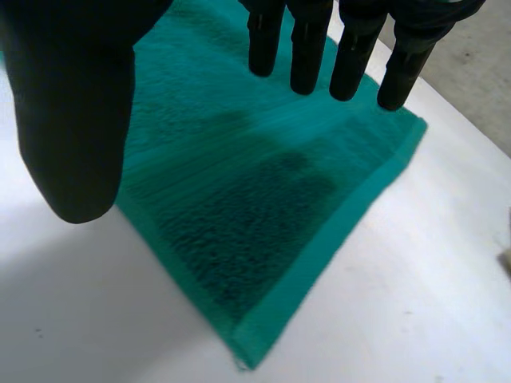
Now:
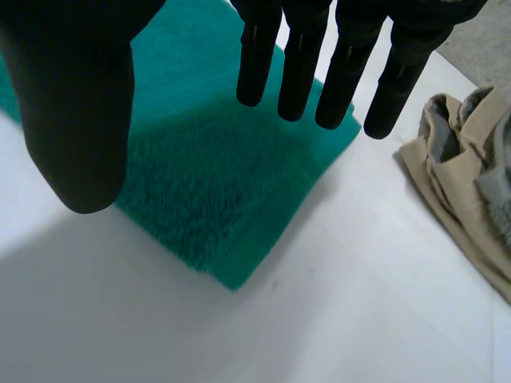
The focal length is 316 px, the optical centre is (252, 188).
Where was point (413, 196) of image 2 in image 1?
out of view
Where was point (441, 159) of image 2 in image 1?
out of view
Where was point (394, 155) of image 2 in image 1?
[497, 257]
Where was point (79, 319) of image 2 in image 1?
out of view
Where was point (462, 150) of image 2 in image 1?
out of view
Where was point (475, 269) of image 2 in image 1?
out of view
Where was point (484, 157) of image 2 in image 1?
out of view
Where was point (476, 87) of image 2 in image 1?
out of view
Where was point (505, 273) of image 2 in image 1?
out of view
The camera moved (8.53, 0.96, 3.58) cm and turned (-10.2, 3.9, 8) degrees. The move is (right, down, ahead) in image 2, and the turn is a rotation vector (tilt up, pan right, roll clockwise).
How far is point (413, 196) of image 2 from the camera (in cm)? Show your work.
In image 1: out of view, so can't triangulate
Depth by eye ≈ 24.5 cm
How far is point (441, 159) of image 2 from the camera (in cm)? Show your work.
In image 1: out of view, so can't triangulate
Depth by eye ≈ 24.4 cm
